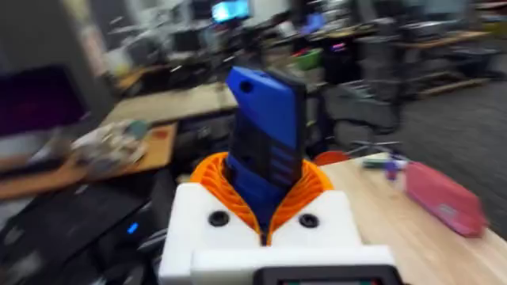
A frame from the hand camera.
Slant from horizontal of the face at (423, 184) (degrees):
77
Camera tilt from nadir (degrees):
65
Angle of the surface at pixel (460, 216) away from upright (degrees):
11
